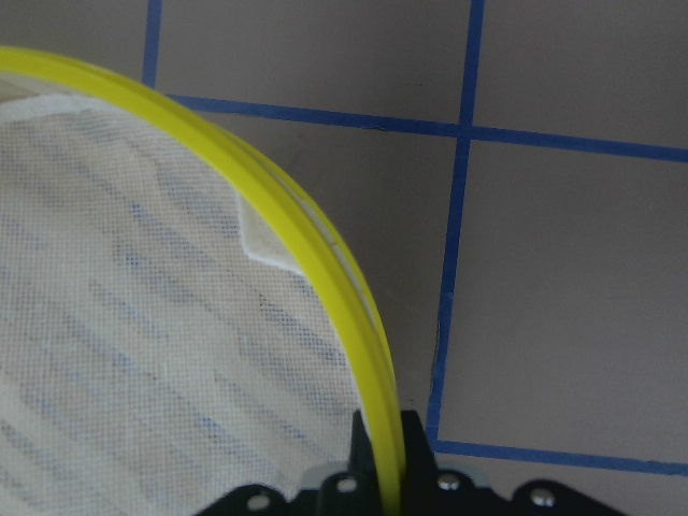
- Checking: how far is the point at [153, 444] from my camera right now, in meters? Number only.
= 0.158
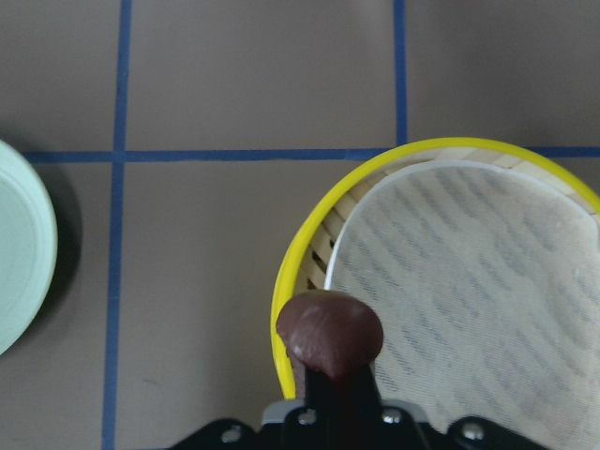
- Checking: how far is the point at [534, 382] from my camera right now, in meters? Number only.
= 0.273
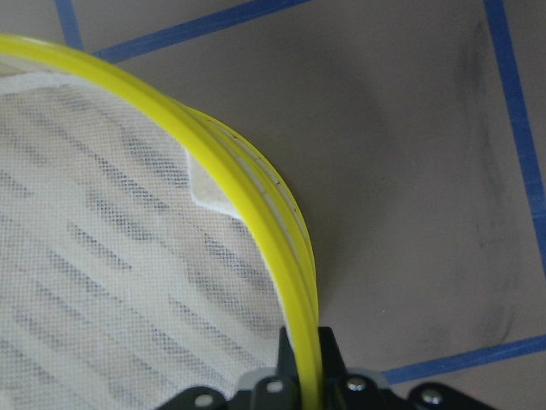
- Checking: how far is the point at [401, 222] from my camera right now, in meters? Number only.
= 0.237
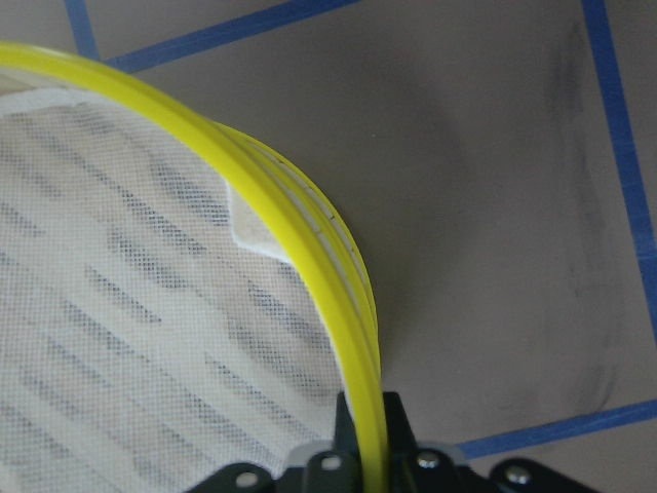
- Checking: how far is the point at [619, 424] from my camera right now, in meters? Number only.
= 0.239
